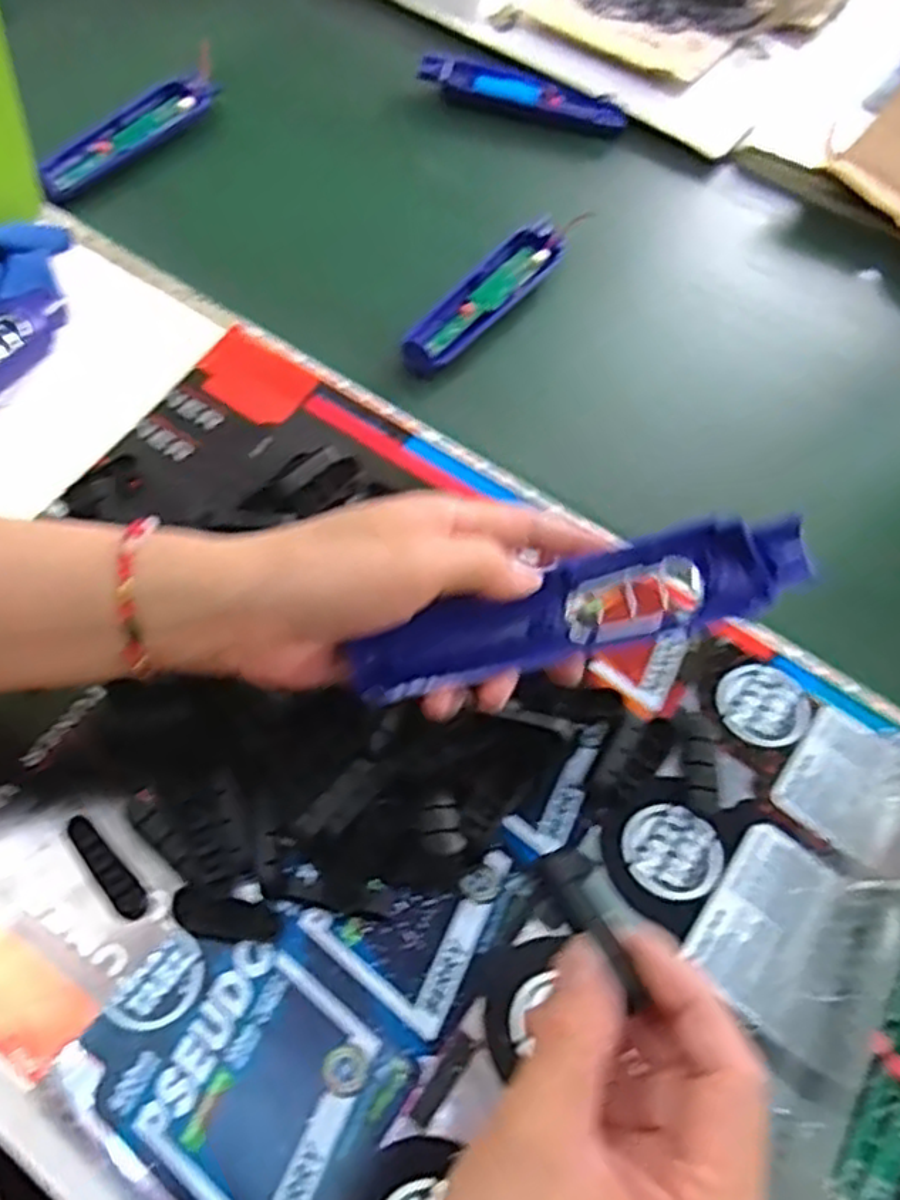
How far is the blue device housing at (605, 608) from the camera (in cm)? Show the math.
Opposite edges: (345, 671), (805, 546)
Actual size ~ 18.0 cm
Size in pixels = sqrt((805 - 345)**2 + (671 - 546)**2) = 477 px
Focal length ~ 860 px
Depth = focal length * actual size / size in pixels = 860 * 18.0 / 477 = 32.5 cm
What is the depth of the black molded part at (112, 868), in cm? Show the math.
Opposite edges: (73, 817), (142, 917)
Actual size ~ 5.2 cm
Size in pixels = sqrt((142 - 73)**2 + (917 - 817)**2) = 121 px
Depth = focal length * actual size / size in pixels = 860 * 5.2 / 121 = 37.0 cm
